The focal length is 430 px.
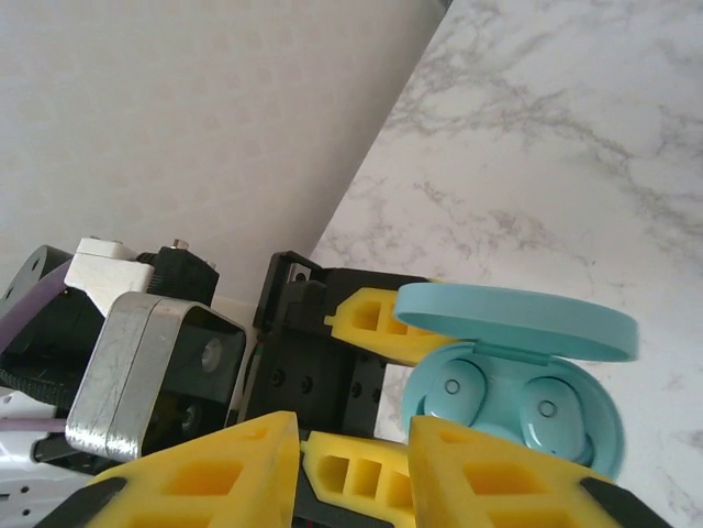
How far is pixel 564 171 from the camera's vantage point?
453mm

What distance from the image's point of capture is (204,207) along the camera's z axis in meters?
0.663

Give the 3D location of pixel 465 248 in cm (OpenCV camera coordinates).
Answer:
(13.3, -1.9, 50.9)

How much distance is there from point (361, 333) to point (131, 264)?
7.6 cm

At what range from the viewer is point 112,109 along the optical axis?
552 mm

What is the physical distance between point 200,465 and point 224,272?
2.220 ft

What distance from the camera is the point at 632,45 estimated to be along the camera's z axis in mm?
449

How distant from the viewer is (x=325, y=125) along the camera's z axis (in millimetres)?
732

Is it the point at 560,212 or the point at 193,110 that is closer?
the point at 560,212

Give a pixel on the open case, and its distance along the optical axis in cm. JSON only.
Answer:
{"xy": [516, 329], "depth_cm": 9.5}

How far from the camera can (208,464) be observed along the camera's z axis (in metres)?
0.070

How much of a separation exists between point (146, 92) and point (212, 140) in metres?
0.105

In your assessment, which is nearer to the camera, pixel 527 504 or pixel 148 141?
pixel 527 504

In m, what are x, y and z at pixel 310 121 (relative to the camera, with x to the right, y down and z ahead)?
(-0.072, -0.237, 0.714)

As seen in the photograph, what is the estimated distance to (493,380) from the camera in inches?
4.85

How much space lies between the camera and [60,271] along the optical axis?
0.139 metres

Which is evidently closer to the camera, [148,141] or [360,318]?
[360,318]

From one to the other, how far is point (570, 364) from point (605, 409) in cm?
1.3
